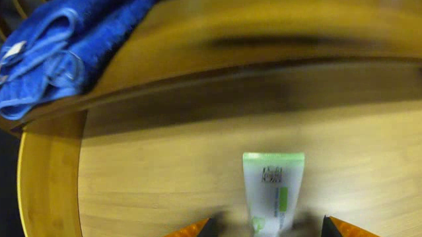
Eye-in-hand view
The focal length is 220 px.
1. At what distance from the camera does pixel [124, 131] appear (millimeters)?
269
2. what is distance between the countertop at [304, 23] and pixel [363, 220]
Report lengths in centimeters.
19
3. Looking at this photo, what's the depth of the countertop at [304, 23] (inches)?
5
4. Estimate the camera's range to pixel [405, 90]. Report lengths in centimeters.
17
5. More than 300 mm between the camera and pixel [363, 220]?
no
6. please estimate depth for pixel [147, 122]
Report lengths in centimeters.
26
